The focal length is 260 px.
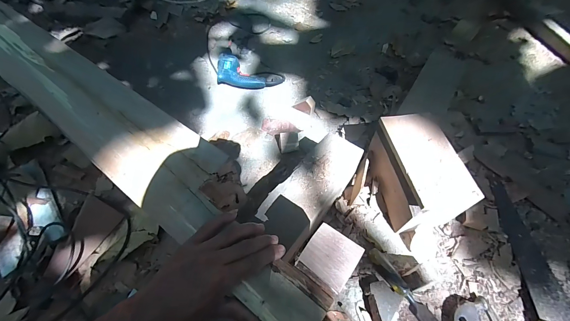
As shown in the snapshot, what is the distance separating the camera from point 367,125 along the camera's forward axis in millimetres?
834

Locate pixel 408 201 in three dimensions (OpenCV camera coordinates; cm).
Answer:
(27.3, 9.0, 56.4)

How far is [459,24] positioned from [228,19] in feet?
3.300

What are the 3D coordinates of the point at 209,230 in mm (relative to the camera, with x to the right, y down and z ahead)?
(-95, 88, 323)

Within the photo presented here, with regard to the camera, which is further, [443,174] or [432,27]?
[432,27]

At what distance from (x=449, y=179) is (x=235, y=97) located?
706mm

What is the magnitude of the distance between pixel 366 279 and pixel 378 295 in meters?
0.046

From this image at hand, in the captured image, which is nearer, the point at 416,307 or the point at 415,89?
the point at 416,307

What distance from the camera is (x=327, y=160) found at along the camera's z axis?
1.977 ft

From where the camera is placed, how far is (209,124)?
2.814ft

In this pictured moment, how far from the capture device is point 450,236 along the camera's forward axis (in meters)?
0.641

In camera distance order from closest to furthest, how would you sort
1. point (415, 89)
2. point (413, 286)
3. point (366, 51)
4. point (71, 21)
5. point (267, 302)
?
1. point (267, 302)
2. point (413, 286)
3. point (415, 89)
4. point (366, 51)
5. point (71, 21)

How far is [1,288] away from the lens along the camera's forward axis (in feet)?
1.950

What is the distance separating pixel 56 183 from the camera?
744mm

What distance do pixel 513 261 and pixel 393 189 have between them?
312 millimetres

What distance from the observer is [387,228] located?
66.1cm

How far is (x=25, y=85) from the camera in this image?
51.3 cm

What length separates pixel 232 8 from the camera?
3.996 ft

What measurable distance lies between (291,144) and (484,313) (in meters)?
0.595

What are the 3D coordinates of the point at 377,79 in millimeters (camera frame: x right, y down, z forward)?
(346, -301, 953)

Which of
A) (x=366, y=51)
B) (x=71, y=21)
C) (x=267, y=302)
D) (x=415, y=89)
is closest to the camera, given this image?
(x=267, y=302)

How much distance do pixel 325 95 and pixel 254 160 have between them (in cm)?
36.1

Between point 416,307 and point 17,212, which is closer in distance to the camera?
point 416,307
